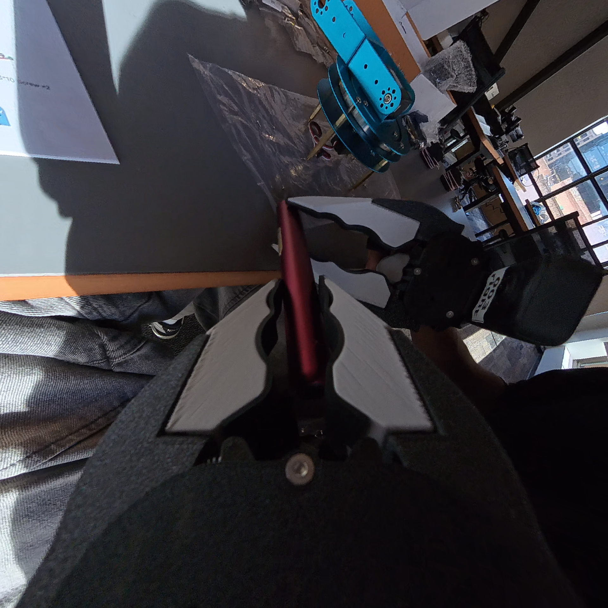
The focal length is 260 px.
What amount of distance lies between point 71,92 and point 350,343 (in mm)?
218

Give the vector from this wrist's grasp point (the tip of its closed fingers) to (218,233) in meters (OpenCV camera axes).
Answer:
(-0.062, -0.037, 0.033)

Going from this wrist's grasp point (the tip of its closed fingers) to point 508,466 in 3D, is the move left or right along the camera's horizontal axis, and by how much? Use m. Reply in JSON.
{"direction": "right", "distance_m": 0.045}

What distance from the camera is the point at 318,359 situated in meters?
0.12

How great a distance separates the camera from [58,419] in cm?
16.4

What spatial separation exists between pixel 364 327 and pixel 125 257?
0.444ft

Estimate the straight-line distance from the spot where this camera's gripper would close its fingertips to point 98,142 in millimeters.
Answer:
148

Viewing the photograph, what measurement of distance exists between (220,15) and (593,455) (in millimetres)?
513

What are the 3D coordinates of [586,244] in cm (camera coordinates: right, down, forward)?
(181.0, -38.3, 163.6)

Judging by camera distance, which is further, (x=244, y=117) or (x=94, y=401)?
(x=244, y=117)

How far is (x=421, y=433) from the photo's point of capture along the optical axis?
62 mm

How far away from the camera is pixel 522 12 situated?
14.815 ft

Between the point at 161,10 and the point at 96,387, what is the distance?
1.043 feet

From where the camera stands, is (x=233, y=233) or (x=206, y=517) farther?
(x=233, y=233)

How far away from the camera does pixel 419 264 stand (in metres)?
0.19

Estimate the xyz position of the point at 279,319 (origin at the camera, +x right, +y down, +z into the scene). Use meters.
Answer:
(-0.016, 0.010, 0.170)

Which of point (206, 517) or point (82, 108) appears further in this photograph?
point (82, 108)

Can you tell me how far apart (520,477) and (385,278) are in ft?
0.57

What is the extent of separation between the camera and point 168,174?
0.577 ft

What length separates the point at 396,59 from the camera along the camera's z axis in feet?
1.57

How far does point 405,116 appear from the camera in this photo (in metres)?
0.57

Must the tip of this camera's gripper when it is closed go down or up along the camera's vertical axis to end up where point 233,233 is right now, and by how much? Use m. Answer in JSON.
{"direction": "up", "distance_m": 0.040}

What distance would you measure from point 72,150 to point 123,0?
0.16 metres

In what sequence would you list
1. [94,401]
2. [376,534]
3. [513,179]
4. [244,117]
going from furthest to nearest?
[513,179] > [244,117] > [94,401] > [376,534]

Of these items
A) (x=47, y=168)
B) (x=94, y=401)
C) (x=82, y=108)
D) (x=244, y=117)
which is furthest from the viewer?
(x=244, y=117)

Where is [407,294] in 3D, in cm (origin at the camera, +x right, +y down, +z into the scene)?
(7.9, -0.7, 19.7)

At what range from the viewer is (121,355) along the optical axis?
18.2 centimetres
